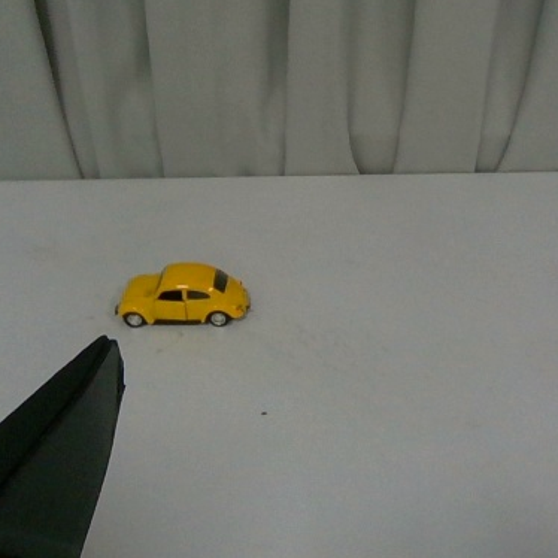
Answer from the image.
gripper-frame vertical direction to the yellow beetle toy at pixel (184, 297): down
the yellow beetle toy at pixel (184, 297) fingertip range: 36.5 centimetres
